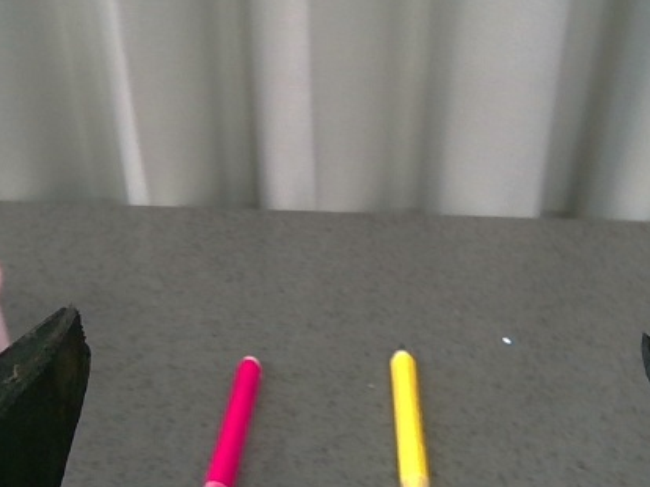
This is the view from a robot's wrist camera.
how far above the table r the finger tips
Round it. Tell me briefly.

The fingertips are 0.27 metres off the table.

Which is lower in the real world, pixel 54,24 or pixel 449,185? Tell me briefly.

The one that's lower is pixel 449,185.

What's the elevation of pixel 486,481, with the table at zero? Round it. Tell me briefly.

Measured up from the table, pixel 486,481 is at 0.00 metres.

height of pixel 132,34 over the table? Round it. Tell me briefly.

Measured up from the table, pixel 132,34 is at 0.18 metres.

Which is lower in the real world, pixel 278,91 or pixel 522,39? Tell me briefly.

Of pixel 278,91 and pixel 522,39, pixel 278,91 is lower.

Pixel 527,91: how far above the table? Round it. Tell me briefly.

Relative to the table, the height of pixel 527,91 is 0.13 metres.

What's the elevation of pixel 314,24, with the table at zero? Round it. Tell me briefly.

Pixel 314,24 is 0.19 metres above the table.

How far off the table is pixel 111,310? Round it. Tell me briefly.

Relative to the table, the height of pixel 111,310 is 0.00 metres.

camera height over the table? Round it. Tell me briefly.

The lens's height over the table is 0.33 metres.

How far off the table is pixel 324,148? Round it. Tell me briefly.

Measured up from the table, pixel 324,148 is at 0.07 metres.

